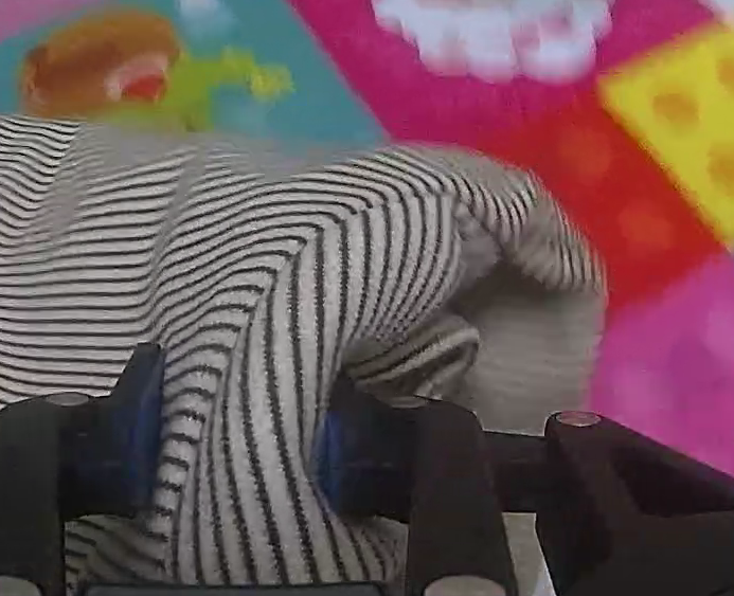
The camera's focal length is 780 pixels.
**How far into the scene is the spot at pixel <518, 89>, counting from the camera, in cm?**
Depth: 34 cm.

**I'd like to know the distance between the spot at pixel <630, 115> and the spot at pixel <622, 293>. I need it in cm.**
9 cm

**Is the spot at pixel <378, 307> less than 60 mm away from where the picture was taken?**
No

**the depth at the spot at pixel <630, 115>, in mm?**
325 mm, roughly.

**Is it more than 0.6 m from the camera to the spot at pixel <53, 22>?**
No

